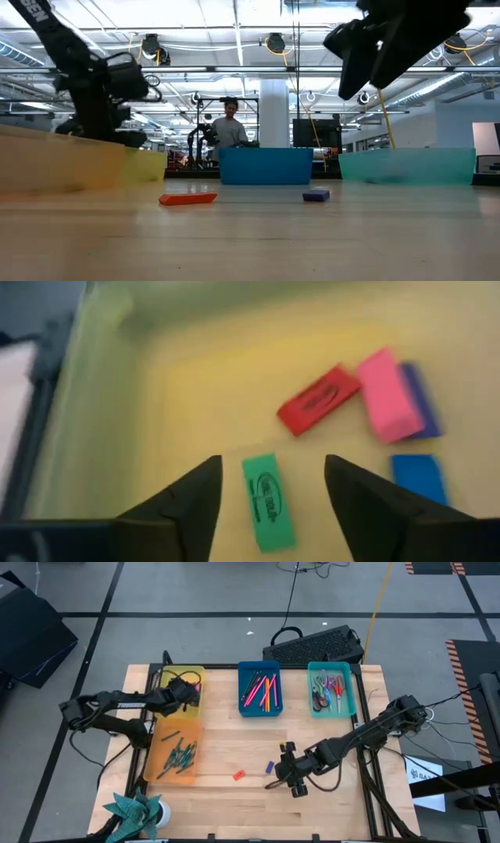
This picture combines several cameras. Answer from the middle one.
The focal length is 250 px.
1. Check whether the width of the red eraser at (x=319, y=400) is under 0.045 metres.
yes
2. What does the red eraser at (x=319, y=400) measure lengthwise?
0.050 metres
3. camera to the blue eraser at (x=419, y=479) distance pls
0.124 metres
